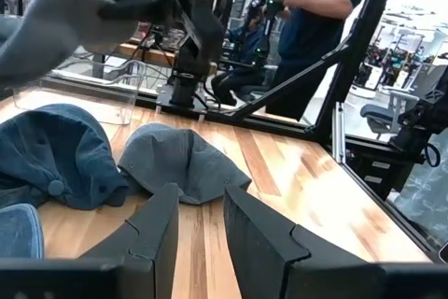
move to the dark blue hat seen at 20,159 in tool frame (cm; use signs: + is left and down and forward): (18.9, 7.1, 21.4)
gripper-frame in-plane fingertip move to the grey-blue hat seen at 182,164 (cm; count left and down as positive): (0.7, 11.5)
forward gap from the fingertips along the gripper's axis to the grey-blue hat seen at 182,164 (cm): 30.1
